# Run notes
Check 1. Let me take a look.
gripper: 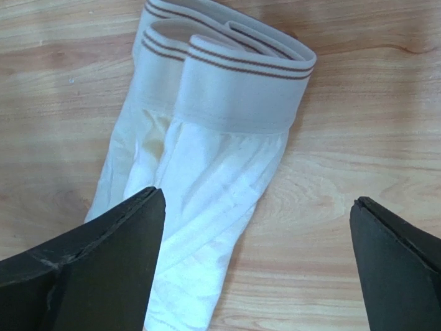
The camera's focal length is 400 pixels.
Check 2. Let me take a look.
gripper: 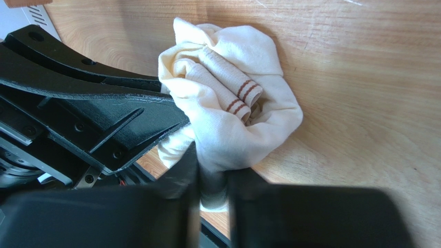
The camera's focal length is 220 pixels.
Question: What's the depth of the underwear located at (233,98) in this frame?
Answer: 106 millimetres

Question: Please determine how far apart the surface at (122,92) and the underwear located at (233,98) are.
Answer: 64 millimetres

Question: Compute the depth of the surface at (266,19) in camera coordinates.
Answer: 103 millimetres

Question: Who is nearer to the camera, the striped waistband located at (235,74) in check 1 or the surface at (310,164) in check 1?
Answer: the striped waistband located at (235,74) in check 1

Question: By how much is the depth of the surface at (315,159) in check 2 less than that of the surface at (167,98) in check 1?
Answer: 82 millimetres

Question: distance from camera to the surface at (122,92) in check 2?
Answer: 124 millimetres

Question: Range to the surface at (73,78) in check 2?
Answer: 124 millimetres

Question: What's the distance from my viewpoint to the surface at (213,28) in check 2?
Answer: 115 millimetres

